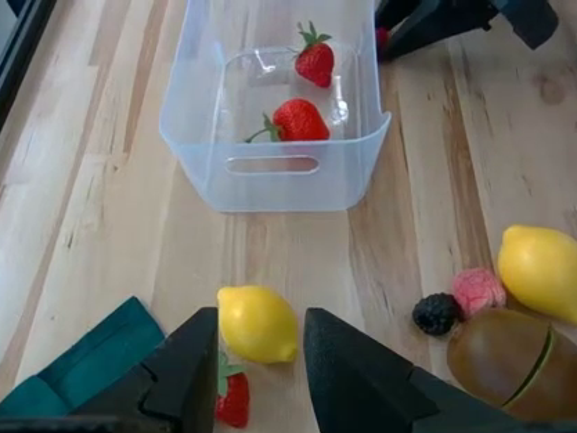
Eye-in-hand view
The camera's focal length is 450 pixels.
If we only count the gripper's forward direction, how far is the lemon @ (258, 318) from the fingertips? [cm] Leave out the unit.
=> 13.6
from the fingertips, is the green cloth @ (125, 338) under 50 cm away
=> yes
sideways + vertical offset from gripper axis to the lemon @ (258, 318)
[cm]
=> 0.6 to the right and 7.0 down
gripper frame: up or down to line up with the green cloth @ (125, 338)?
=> down
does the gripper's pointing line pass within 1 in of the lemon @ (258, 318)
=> no
